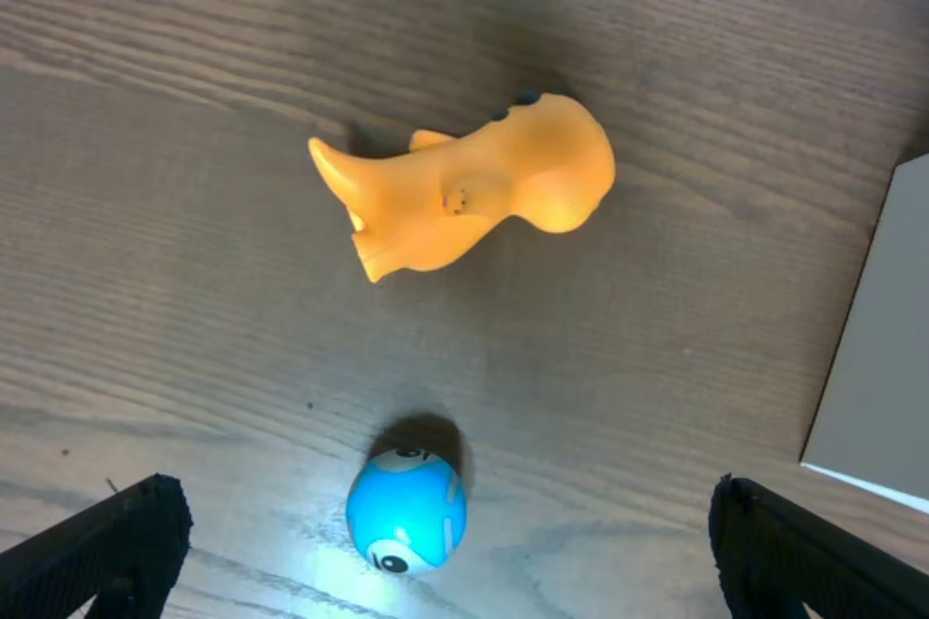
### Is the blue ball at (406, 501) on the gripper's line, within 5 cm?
nope

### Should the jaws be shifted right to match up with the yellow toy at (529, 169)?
yep

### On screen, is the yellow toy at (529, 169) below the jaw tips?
Nope.

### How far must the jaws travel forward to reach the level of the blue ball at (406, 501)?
Still 4.6 in.

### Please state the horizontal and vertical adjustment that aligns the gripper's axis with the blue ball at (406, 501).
It's 0.6 in to the left and 4.6 in down in the gripper's frame.

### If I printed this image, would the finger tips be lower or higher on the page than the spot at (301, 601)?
In the image, the finger tips appear higher than the spot at (301, 601).

